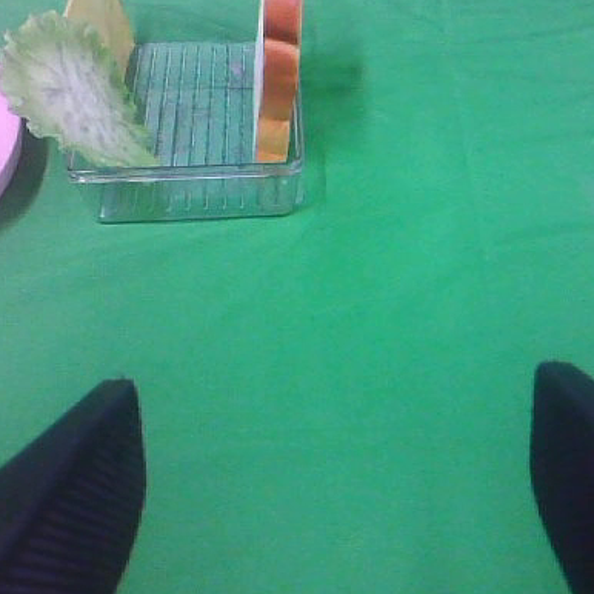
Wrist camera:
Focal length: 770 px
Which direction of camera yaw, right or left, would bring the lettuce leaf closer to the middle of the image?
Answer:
left
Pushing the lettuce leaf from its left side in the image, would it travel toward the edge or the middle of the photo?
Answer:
the middle
